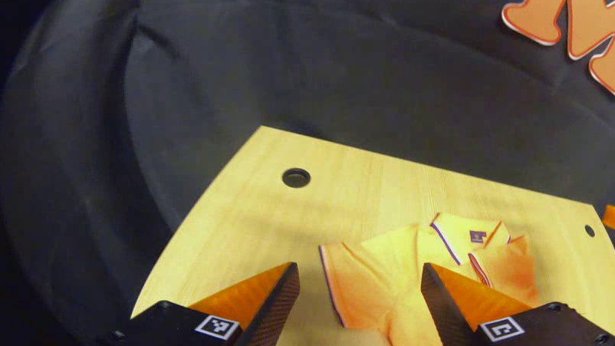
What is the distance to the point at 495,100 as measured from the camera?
13.13 inches

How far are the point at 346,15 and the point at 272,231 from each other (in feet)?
1.42

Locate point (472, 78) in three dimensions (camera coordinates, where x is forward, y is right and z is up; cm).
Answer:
(32.9, 28.3, 19.1)

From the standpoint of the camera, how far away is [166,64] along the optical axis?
1.369 feet

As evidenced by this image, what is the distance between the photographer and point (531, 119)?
12.09 inches

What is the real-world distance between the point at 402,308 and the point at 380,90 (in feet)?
1.41

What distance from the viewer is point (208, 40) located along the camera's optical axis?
40.9 centimetres

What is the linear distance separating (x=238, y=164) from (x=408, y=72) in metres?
0.40

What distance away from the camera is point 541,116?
0.29m

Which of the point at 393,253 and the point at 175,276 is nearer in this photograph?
the point at 175,276

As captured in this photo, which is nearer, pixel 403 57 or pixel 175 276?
pixel 175 276

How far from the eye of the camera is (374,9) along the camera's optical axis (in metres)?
0.31

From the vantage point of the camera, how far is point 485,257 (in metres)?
0.32

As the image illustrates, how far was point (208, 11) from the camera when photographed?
1.185 ft

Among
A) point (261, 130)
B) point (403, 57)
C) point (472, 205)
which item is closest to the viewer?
point (403, 57)

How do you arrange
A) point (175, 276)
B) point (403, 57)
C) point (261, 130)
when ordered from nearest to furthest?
point (175, 276)
point (403, 57)
point (261, 130)

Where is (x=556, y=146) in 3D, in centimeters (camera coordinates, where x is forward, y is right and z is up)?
(30.2, 49.8, 5.7)

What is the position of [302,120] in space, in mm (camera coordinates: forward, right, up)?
(551, -14, 136)

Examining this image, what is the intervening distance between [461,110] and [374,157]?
0.24 meters

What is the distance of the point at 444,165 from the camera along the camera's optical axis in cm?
50.2

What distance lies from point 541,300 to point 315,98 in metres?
0.62

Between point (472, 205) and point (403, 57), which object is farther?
point (472, 205)

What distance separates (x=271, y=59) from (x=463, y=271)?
573 millimetres
